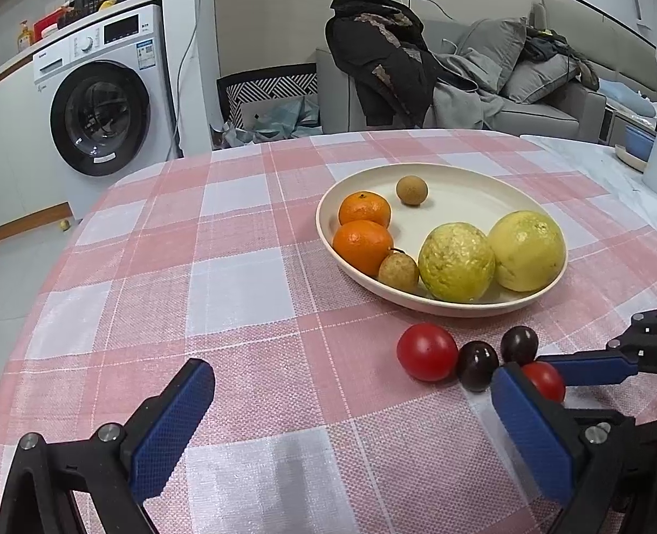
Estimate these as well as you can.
cream oval plate pixel: [468, 187]
depth to the red tomato seen at [426, 351] (m): 0.15
